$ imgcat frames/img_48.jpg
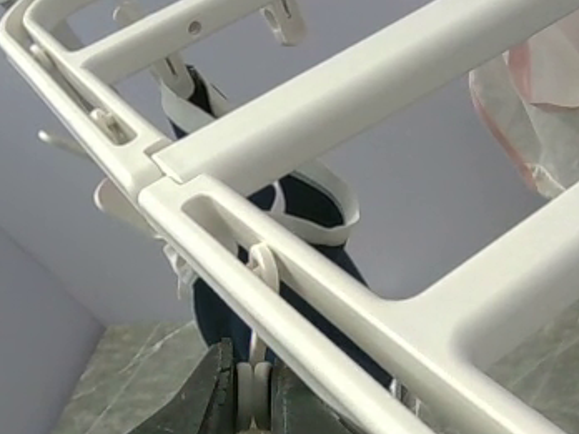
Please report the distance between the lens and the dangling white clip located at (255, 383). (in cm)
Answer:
~13.1 cm
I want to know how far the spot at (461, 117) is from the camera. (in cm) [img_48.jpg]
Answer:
~55.6 cm
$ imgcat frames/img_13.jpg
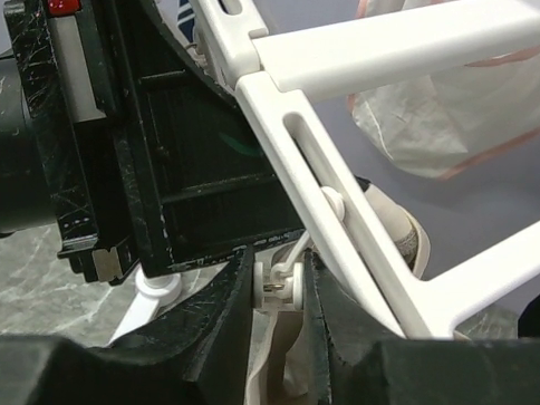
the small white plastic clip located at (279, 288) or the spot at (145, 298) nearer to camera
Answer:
the small white plastic clip located at (279, 288)
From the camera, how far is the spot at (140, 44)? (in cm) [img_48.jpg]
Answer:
~24.6 cm
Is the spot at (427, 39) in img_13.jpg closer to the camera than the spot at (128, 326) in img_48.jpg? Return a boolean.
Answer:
true
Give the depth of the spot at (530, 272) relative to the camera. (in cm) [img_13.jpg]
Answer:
~12.7 cm
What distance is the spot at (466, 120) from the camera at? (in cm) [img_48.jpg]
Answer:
~55.7 cm
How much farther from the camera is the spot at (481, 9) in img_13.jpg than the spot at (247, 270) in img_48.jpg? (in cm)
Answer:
3.8 cm
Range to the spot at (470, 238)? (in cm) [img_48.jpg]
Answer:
~65.0 cm
